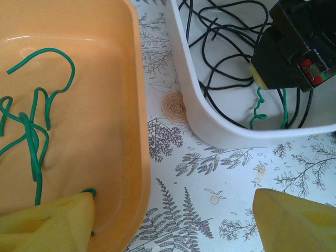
[INFO] the patterned table at (210, 189) vs the orange tray at (143, 158) nearer camera: orange tray
[INFO] the white tray at (210, 125) depth value (centimetres): 17.3
[INFO] camera-nearest of point (55, 130) and point (242, 59): point (55, 130)
[INFO] dist the orange tray at (143, 158) to the patterned table at (210, 189) (centimetres): 9.5
